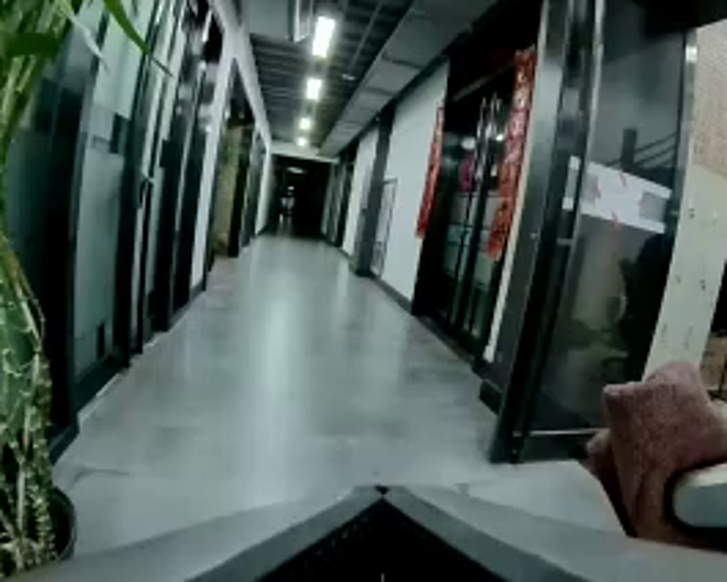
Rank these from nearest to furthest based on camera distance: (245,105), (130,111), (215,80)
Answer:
(130,111)
(215,80)
(245,105)

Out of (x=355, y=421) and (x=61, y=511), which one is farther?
(x=355, y=421)

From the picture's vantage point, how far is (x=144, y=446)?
171.0 cm

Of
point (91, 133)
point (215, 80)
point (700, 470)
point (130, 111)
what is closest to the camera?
point (700, 470)

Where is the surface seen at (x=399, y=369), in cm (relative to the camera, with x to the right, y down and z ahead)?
(27.3, 60.6, 316.9)

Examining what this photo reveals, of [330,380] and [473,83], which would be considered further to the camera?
[473,83]

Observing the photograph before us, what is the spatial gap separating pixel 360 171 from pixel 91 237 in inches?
173.31

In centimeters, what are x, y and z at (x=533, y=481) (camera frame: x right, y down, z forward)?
(83.6, 95.3, 186.6)

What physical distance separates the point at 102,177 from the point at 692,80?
3165 mm

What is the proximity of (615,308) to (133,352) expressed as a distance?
281.6cm

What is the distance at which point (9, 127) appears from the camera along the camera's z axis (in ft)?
1.69

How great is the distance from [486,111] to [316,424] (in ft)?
10.55

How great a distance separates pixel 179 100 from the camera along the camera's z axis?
283.8 centimetres

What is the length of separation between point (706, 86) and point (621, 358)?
2.29m

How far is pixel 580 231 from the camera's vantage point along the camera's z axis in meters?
1.77

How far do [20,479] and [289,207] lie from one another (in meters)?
5.42

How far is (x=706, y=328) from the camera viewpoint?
8.354 feet

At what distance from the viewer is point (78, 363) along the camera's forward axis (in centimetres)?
187.5

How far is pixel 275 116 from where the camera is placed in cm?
503.6

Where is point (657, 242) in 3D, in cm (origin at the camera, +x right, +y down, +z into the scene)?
(155.8, -25.2, 191.3)

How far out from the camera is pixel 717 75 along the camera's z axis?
237.7 cm

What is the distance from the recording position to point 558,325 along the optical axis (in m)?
1.86

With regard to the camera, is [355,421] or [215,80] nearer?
[355,421]
